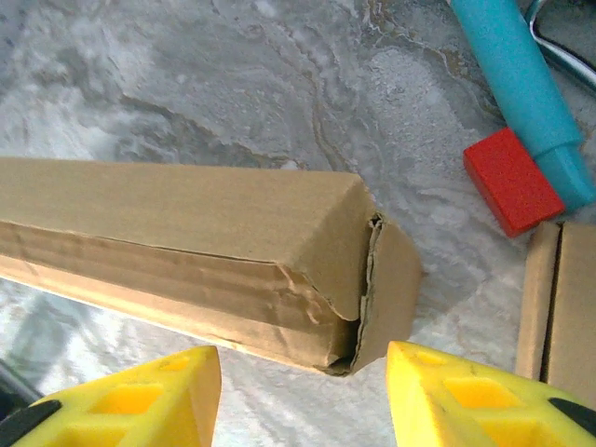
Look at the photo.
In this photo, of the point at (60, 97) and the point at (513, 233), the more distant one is the point at (60, 97).
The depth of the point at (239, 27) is 370 millimetres.
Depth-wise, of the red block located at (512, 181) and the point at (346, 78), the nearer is the red block located at (512, 181).
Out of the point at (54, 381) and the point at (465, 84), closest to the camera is the point at (465, 84).
